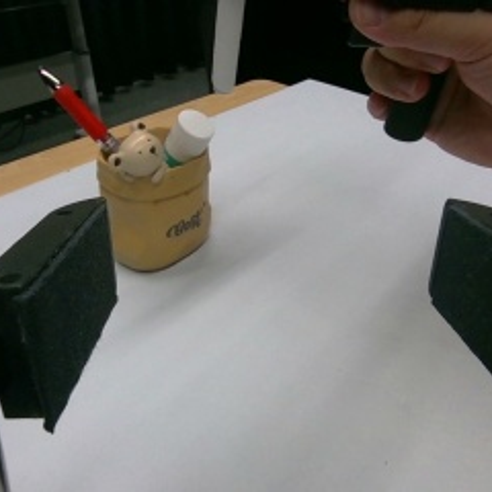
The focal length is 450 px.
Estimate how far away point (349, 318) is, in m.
0.289
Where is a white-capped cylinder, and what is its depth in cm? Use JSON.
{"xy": [191, 132], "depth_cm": 28.2}
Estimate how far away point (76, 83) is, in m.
1.745
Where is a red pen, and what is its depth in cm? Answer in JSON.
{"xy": [64, 97], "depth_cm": 27.8}
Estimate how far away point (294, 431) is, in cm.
22.8
